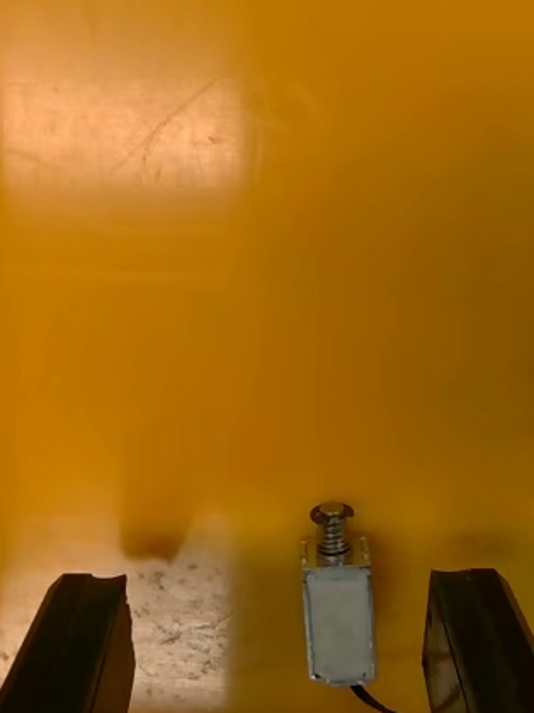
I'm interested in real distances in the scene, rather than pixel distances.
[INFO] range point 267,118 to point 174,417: 0.05 metres
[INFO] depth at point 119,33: 0.10 metres
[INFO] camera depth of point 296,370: 0.11 metres
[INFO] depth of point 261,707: 0.13 metres
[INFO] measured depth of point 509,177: 0.10 metres
